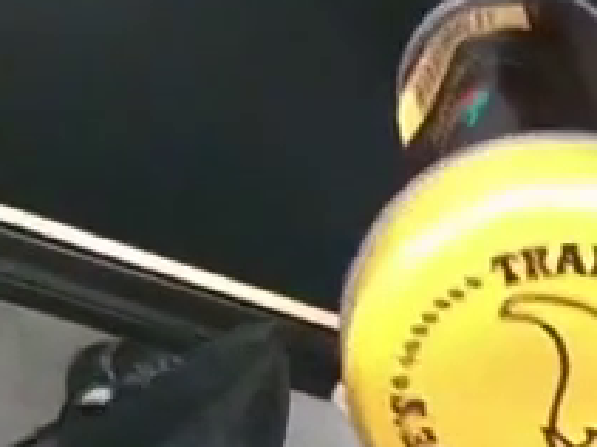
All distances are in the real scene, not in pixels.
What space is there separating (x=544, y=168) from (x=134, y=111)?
159 mm

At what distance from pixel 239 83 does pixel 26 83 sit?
0.05 metres

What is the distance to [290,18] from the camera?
0.21m

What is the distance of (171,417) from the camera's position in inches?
3.30

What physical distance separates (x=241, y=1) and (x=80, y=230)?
0.07 metres

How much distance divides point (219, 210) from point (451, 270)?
0.16 meters

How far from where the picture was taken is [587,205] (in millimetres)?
75

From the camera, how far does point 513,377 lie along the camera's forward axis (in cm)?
8.3

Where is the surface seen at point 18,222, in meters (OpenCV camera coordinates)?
(-0.067, -0.001, 0.243)

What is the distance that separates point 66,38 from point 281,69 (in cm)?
4.8

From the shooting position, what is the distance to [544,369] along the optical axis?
8.2cm

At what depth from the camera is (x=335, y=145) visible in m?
0.22

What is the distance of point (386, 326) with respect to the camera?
0.271 feet

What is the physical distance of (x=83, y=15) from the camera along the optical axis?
0.21 m

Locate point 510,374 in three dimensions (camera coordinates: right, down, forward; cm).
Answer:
(1.9, 1.4, 8.2)

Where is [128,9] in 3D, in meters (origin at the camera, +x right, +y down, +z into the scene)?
(-0.036, -0.047, 0.212)

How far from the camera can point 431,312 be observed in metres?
0.08
